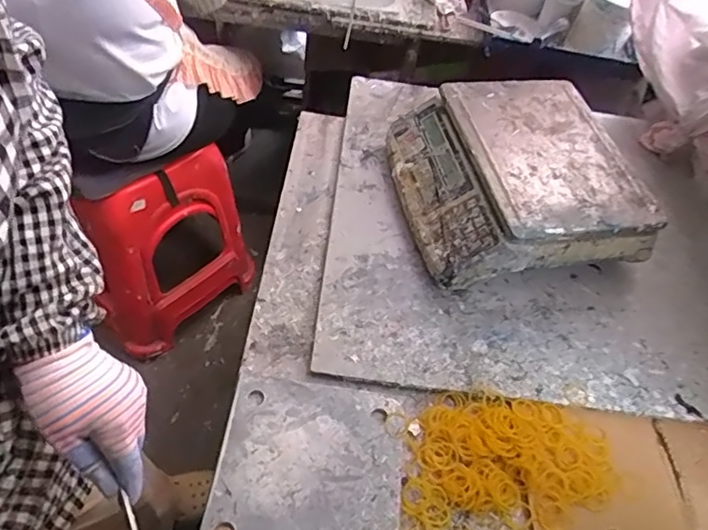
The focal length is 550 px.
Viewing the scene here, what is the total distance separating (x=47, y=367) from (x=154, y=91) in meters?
0.628

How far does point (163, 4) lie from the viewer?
0.814 meters

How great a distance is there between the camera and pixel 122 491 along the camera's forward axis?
451mm

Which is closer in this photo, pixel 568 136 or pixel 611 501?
pixel 611 501

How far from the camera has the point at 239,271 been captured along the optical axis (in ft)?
4.634

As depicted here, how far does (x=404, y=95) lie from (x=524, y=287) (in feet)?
1.346

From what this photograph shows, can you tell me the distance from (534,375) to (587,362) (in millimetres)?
70

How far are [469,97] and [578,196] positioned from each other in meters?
0.205

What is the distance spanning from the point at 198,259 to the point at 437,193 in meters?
0.955

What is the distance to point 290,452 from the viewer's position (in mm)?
582

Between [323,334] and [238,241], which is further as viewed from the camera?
[238,241]

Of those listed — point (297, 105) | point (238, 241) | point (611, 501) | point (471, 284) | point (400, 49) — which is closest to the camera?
point (611, 501)

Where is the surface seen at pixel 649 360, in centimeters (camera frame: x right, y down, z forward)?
(35.8, 11.5, 66.9)

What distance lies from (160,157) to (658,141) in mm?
858

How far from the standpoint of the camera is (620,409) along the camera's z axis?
2.066 feet

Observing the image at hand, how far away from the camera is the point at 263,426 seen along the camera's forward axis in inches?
23.50

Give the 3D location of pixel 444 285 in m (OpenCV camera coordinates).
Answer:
(0.113, 0.026, 0.696)

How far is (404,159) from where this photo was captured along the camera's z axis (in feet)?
2.605

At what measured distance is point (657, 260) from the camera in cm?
73.4

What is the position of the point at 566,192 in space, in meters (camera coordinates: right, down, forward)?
(0.257, -0.088, 0.669)

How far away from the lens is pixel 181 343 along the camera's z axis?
138.5cm

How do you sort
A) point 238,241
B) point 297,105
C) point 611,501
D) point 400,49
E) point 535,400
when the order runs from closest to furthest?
1. point 611,501
2. point 535,400
3. point 400,49
4. point 238,241
5. point 297,105
